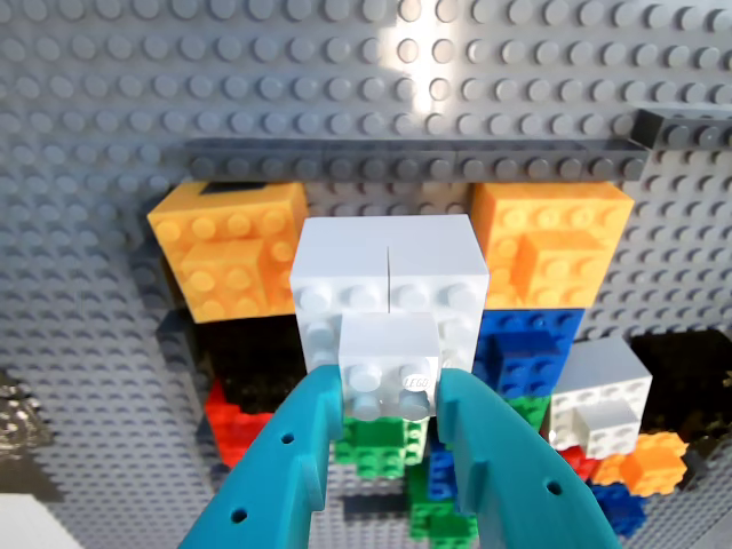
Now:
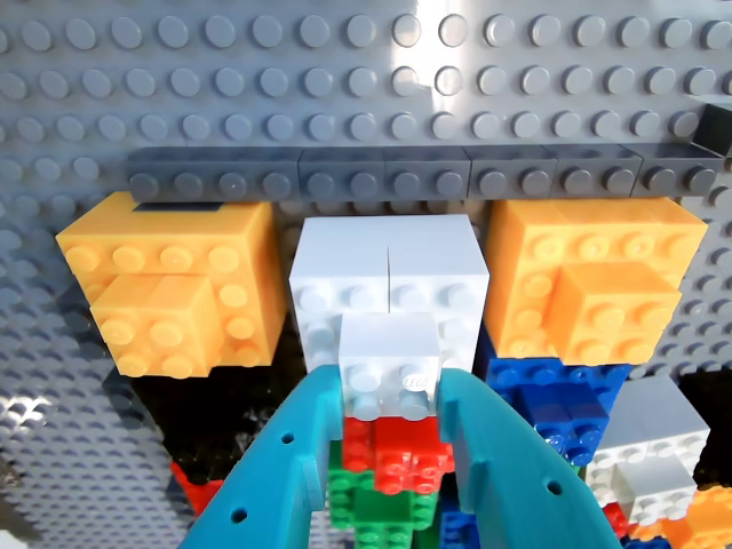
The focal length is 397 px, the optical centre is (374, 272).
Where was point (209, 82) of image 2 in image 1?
[254, 88]
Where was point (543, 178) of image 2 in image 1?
[512, 166]
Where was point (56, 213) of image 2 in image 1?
[121, 190]
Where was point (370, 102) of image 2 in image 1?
[378, 105]
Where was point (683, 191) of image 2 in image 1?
[619, 177]
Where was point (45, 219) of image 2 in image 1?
[111, 195]
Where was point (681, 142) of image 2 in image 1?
[620, 139]
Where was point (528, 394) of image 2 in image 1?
[501, 340]
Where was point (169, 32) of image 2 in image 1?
[226, 48]
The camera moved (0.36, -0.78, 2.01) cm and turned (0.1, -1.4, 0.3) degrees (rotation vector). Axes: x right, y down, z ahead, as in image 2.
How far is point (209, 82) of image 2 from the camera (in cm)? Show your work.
In image 1: (254, 88)
Lens distortion: small
Corrected for the turn = (254, 88) rotated by (-0.1, 1.4, -0.3) degrees = (264, 91)
Parallax in x = 264 − 209 = 55 px
Pixels from centre = 264 − 374 = -110 px
Depth = (focal length × move right − pixels from centre × move ahead) / parallax = (397 × 0.36 − (-110) × 2.01) / 55 = (142.92 − (-221.1)) / 55 = 364.02 / 55 = 6.6 cm
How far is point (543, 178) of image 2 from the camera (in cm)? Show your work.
In image 1: (512, 166)
Lens distortion: small
Corrected for the turn = (512, 166) rotated by (-0.1, 1.4, -0.3) degrees = (522, 165)
Parallax in x = 522 − 543 = -21 px
Pixels from centre = 522 − 374 = 148 px
Depth = (focal length × move right − pixels from centre × move ahead) / parallax = (397 × 0.36 − 148 × 2.01) / (-21) = (142.92 − 297.48) / (-21) = -154.56 / (-21) = 7.4 cm
